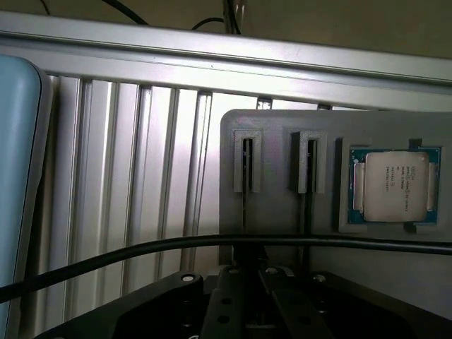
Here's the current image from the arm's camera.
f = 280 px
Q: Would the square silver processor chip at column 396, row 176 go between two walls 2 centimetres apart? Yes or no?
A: No.
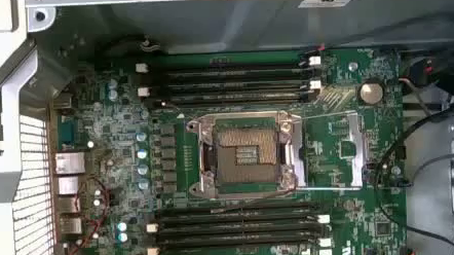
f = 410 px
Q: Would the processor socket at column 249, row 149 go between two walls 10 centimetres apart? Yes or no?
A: Yes.
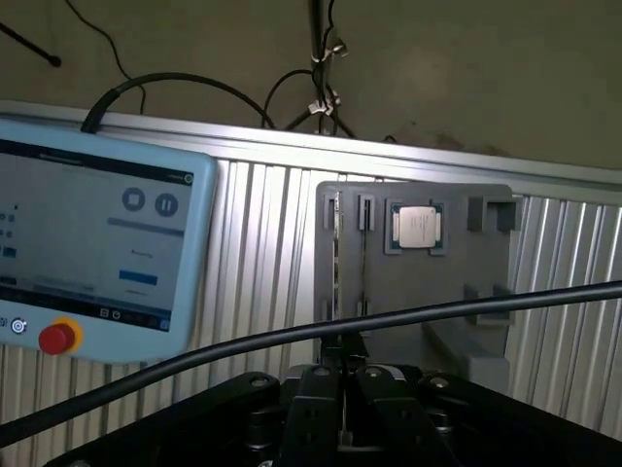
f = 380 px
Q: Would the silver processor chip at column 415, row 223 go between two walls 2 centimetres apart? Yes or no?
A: No.
